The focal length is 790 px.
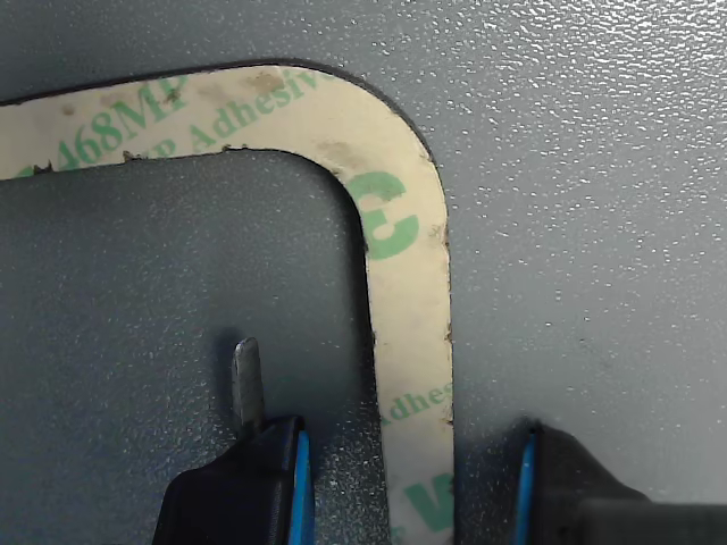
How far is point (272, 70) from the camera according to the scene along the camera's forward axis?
96 mm

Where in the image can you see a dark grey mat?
[591, 170]
